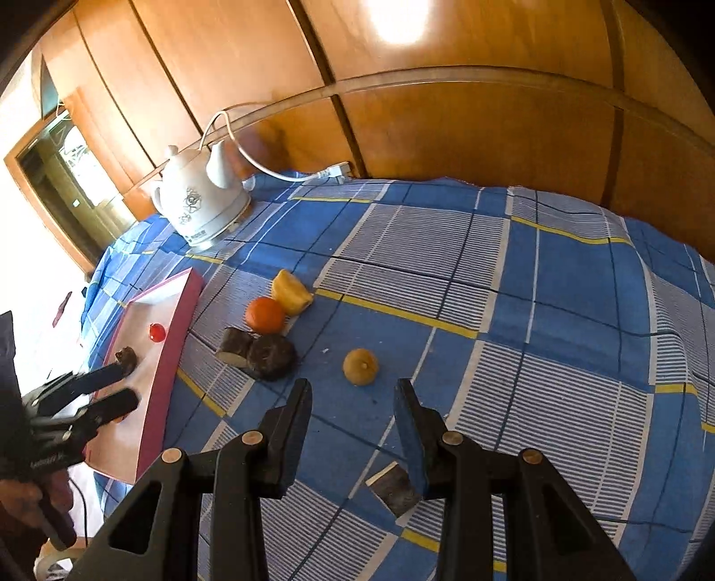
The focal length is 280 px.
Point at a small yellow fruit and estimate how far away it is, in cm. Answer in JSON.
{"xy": [361, 366], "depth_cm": 19.8}
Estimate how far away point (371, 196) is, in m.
0.358
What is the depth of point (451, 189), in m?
0.314
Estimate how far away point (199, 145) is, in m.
0.513
